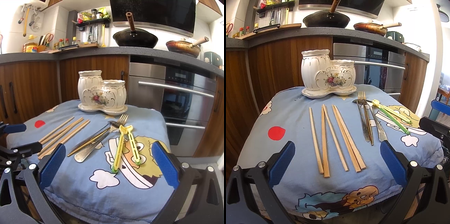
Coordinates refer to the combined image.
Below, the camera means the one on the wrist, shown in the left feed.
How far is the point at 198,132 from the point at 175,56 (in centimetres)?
52.7

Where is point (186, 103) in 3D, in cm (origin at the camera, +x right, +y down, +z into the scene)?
(44.8, -5.3, 51.7)

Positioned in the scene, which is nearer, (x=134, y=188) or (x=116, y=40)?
(x=134, y=188)

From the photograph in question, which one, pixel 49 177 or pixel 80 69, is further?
pixel 80 69

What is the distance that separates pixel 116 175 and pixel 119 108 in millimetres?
237

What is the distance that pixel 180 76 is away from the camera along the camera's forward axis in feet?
1.565

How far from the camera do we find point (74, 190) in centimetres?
11.5

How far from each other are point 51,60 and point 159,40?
1.033 meters

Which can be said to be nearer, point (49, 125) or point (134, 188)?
point (134, 188)

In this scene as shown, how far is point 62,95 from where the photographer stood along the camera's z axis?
694mm

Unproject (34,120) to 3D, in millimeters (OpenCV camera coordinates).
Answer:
(-264, 30, 288)

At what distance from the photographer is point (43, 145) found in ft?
0.649

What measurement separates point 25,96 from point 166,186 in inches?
25.09

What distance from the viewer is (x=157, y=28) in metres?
0.795

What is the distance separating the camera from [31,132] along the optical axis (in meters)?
0.234

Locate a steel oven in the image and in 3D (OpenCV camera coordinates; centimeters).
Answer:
(174, 103), at (36.3, -5.0, 54.0)

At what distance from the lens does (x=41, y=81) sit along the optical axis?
509 mm

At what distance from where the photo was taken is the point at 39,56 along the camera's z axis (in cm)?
41.5
